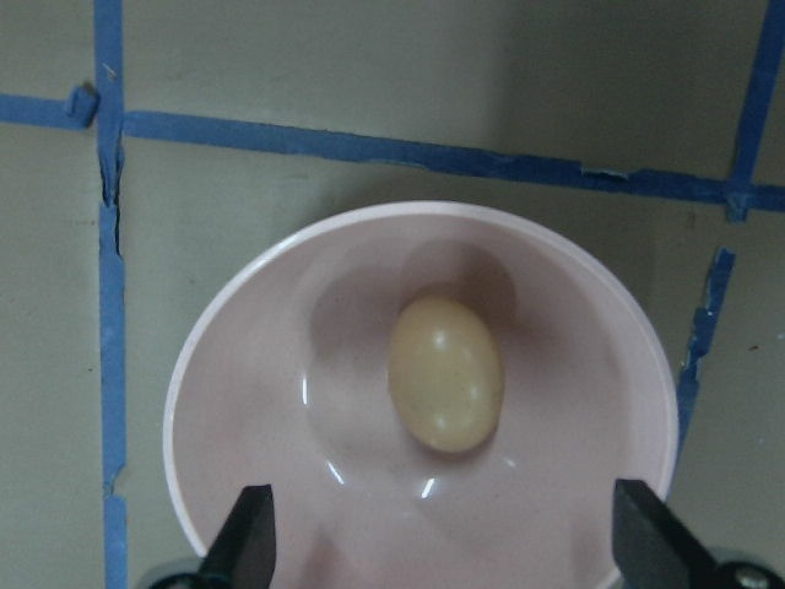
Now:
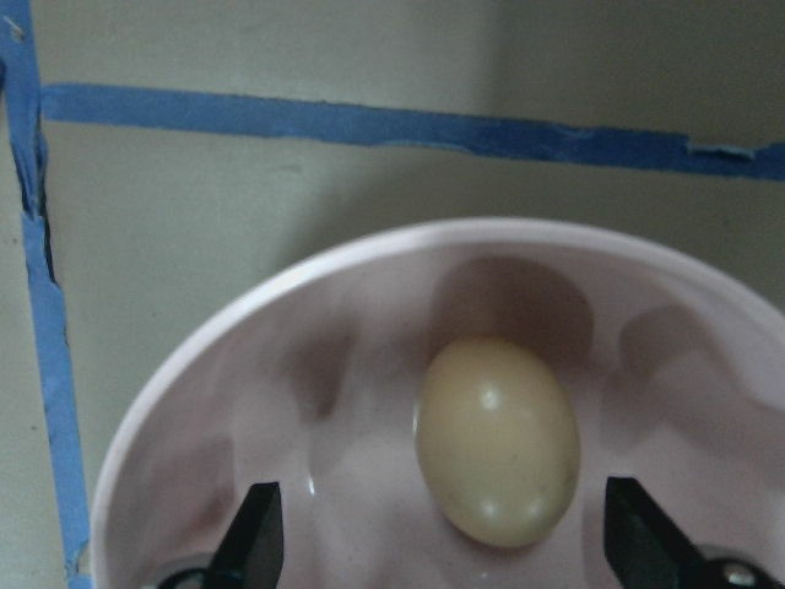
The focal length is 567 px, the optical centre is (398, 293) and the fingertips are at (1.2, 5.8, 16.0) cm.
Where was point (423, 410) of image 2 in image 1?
[393, 348]
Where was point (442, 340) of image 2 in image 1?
[408, 301]
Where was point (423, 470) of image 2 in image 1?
[392, 394]
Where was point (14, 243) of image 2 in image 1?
[91, 224]
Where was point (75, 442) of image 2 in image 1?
[121, 382]
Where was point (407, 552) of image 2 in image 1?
[375, 458]
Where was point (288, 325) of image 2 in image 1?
[300, 278]
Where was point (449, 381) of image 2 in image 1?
[412, 324]
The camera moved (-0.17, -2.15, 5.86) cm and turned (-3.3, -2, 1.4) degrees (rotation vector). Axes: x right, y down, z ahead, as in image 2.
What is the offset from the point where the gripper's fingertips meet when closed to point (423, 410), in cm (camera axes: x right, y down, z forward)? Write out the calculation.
Match in image 1: (393, 348)
Lens distortion: small
With the camera's turn undone = (393, 348) rotated by (3.3, 2, -1.4) degrees = (414, 315)
Parallax in y = 315 - 410 = -95 px
Pixels from centre = 315 - 293 = 22 px
Depth = (focal length * move down - pixels from centre * move ahead) / parallax = (567 * (-2.15) - 22 * 5.86) / (-95) = (-1219.05 - 128.92) / (-95) = -1347.97 / (-95) = 14.2 cm
Right of the camera = (x - centre x) * depth / focal length = (423 - 398) * 14.2 / 567 = 0.6 cm
Down from the camera = (y - centre y) * depth / focal length = (410 - 293) * 14.2 / 567 = 2.9 cm
From the fingertips = (right, down, depth) - fingertips = (0.6, 2.9, 14.2) - (1.2, 5.8, 16.0) = (-0.6, -2.9, -1.8) cm
If I closed now, would that point be between the fingertips? no
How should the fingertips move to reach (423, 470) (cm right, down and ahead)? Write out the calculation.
Match in image 1: (392, 394)
Lens distortion: small
With the camera's turn undone = (392, 394) rotated by (3.3, 2, -1.4) degrees = (414, 361)
Parallax in y = 361 - 470 = -109 px
Pixels from centre = 361 - 293 = 68 px
Depth = (focal length * move down - pixels from centre * move ahead) / parallax = (567 * (-2.15) - 68 * 5.86) / (-109) = (-1219.05 - 398.48) / (-109) = -1617.53 / (-109) = 14.8 cm
Right of the camera = (x - centre x) * depth / focal length = (423 - 398) * 14.8 / 567 = 0.7 cm
Down from the camera = (y - centre y) * depth / focal length = (470 - 293) * 14.8 / 567 = 4.6 cm
From the fingertips = (right, down, depth) - fingertips = (0.7, 4.6, 14.8) - (1.2, 5.8, 16.0) = (-0.5, -1.2, -1.2) cm
If I closed now, would that point be between the fingertips? maybe
